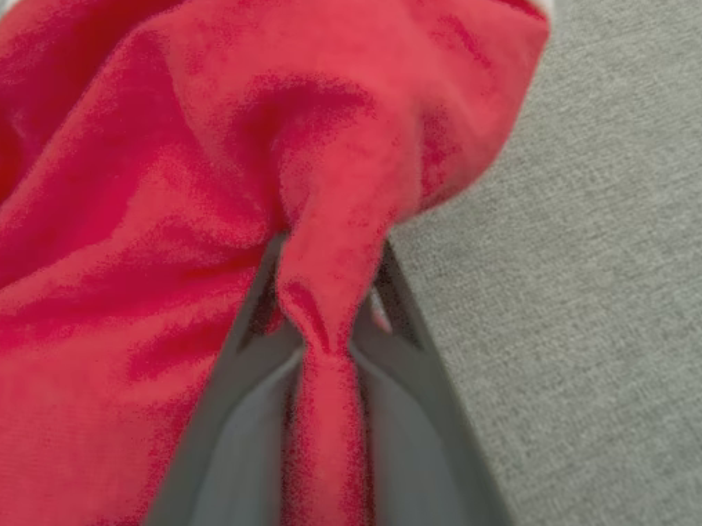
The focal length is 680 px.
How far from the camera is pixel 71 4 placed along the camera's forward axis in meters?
0.097

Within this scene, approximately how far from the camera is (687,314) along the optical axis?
0.158m

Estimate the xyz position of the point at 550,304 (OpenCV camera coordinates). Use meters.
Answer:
(0.045, 0.009, 0.159)

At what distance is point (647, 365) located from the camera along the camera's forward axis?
0.153 meters

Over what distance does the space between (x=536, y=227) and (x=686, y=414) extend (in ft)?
0.166

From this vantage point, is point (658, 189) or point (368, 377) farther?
point (658, 189)

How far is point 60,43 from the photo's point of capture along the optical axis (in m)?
0.101

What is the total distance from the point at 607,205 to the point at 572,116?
2.9 centimetres

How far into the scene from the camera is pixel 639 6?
0.209 m

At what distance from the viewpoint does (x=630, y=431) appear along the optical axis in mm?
146

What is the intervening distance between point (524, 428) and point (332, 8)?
95 mm

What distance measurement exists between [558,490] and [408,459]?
8.6cm

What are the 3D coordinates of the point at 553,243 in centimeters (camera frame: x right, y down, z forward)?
(4.8, -0.5, 16.7)

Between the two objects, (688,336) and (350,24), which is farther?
(688,336)

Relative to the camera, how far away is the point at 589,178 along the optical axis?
17.6 cm

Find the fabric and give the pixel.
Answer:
(304, 153)

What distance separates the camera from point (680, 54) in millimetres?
198
